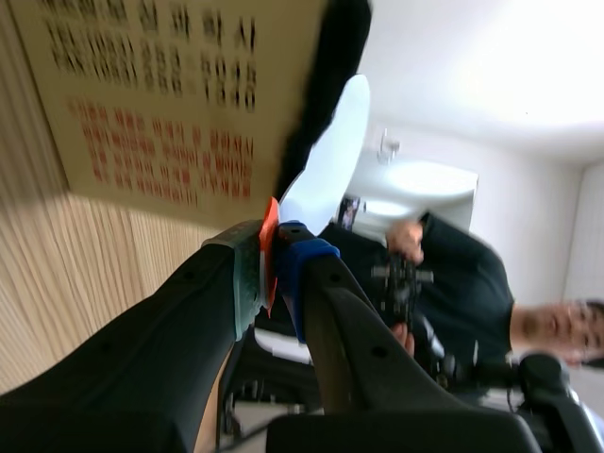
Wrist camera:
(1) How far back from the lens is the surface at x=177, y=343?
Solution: 0.07 m
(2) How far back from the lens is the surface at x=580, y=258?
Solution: 2.21 m
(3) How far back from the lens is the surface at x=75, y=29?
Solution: 0.12 m
